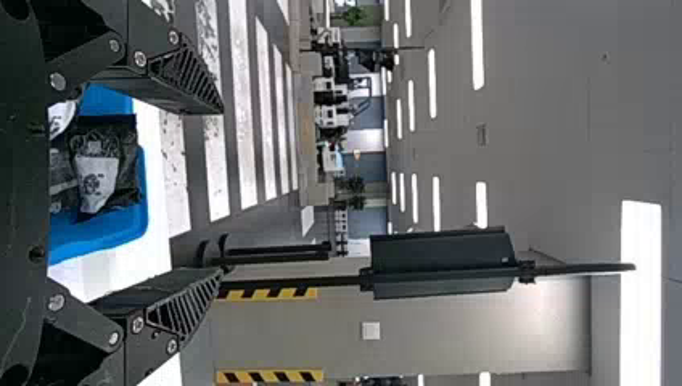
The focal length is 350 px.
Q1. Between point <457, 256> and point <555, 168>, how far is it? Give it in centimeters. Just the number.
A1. 150.4

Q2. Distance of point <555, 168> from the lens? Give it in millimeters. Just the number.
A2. 2634

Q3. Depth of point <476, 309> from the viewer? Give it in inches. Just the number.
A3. 91.3

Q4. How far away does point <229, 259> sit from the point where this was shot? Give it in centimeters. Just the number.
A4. 249.0

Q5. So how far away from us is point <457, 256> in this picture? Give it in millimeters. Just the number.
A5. 1693

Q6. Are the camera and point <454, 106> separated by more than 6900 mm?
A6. No.

